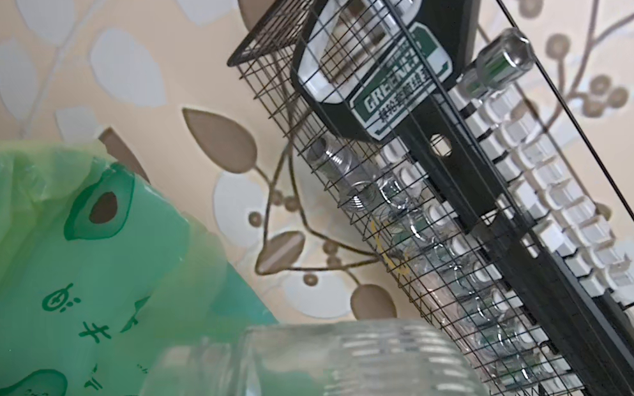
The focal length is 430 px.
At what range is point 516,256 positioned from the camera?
249 mm

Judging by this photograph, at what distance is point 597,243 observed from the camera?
0.230 meters

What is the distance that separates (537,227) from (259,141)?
11.36 inches

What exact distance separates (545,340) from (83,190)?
298 millimetres

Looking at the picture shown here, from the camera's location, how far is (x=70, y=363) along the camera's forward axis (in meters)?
0.285

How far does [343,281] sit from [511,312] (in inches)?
8.93

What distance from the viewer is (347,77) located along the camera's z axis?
0.274 metres

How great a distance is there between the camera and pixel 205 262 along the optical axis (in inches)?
9.99

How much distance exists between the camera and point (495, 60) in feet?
0.697

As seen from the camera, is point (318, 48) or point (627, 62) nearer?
point (318, 48)

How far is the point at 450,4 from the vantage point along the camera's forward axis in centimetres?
22.0

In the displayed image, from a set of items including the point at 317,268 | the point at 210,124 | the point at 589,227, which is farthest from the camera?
the point at 317,268

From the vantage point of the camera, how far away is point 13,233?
217mm

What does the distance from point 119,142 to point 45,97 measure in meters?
0.088

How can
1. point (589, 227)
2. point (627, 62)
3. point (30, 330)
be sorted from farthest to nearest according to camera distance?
point (627, 62)
point (30, 330)
point (589, 227)

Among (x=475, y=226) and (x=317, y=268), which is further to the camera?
(x=317, y=268)

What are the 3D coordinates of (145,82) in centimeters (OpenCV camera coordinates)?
(-17.1, -10.6, 45.5)

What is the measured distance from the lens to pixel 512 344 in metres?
0.289

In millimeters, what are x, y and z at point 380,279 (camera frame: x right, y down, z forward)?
(73, 87, 473)

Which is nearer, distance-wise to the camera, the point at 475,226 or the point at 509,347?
the point at 475,226

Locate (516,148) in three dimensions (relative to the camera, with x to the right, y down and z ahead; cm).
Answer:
(10.8, -2.3, 23.3)

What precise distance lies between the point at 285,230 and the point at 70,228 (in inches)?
9.86

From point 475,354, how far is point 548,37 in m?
0.248
